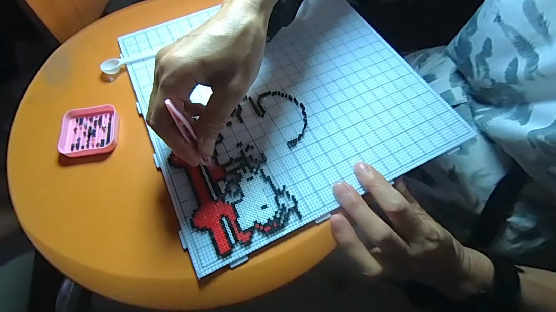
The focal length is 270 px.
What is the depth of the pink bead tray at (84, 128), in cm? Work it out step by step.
Endpoints: (60, 131), (118, 131)
Actual size ≈ 5.6 cm
Size in pixels = 118 − 60 = 58 px
Depth = focal length × actual size ÷ size in pixels = 270 × 5.6 ÷ 58 = 26.1 cm
